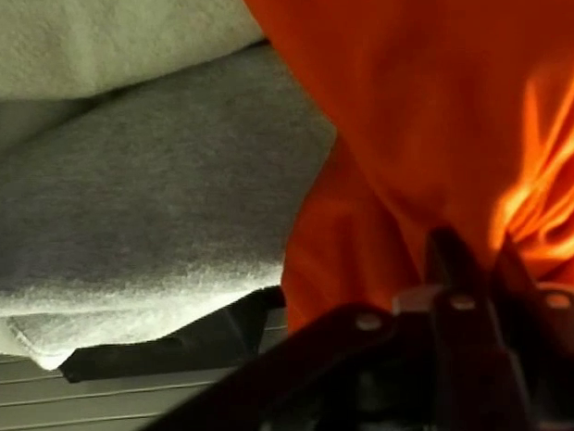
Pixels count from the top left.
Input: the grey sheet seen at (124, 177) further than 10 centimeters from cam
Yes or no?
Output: Yes
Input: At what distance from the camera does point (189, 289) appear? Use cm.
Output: 26.8 centimeters
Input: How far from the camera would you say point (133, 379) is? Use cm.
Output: 159.6 centimeters
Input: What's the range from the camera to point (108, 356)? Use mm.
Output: 1557 millimeters
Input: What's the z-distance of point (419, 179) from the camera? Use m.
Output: 0.160 meters
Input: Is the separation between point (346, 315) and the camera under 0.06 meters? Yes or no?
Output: No
